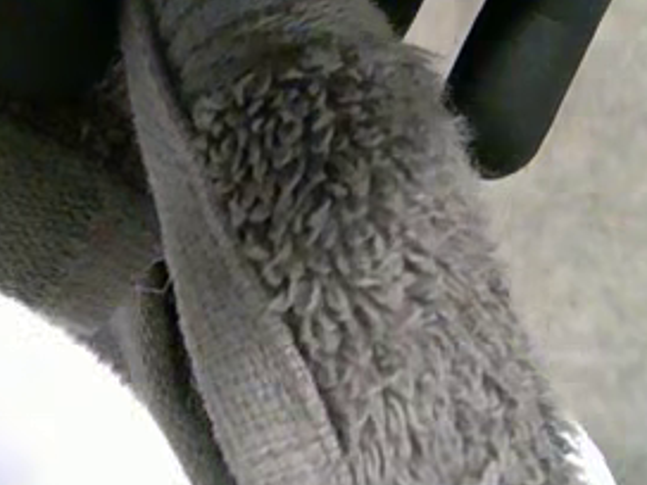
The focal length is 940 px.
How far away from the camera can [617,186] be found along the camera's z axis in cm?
67.5

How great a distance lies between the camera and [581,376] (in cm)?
73.3

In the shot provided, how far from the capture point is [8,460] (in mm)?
330

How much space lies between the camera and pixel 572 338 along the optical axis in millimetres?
724

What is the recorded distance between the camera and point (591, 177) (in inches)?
26.65

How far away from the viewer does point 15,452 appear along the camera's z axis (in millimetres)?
334

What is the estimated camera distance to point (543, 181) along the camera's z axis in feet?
2.253

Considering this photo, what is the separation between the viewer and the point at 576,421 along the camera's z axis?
2.444 feet

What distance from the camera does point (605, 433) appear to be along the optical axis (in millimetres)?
744
